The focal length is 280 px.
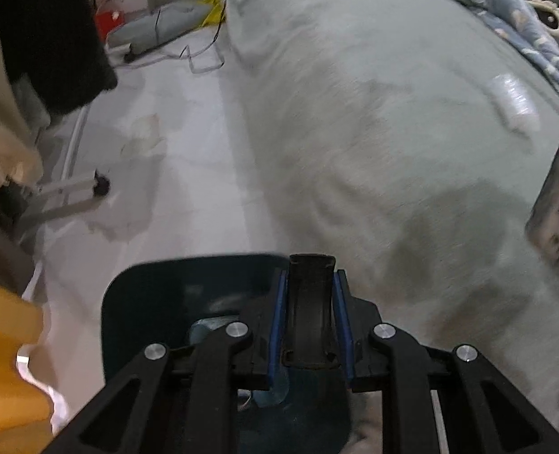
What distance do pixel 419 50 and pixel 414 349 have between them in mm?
277

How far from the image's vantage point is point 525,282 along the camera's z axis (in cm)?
10.8

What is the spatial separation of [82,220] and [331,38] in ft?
2.091

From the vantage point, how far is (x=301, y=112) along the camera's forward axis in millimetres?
285

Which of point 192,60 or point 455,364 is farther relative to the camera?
point 192,60

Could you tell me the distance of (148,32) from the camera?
811 millimetres

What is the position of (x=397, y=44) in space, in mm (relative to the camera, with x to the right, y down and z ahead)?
(115, -183, 213)

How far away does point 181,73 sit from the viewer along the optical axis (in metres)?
0.809

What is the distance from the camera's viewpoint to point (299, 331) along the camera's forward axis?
10.5cm

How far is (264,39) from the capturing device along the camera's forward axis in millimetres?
406

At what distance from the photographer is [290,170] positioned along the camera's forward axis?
328 millimetres

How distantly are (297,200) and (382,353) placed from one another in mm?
256

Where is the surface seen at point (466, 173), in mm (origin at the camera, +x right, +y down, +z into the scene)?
(119, -33, 143)

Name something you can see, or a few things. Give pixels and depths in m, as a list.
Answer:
- stiff black handle [309, 314]: 0.110 m

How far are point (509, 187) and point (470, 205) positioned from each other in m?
0.037

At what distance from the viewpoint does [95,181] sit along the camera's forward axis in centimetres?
52.6

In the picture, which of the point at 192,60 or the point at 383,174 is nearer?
the point at 383,174
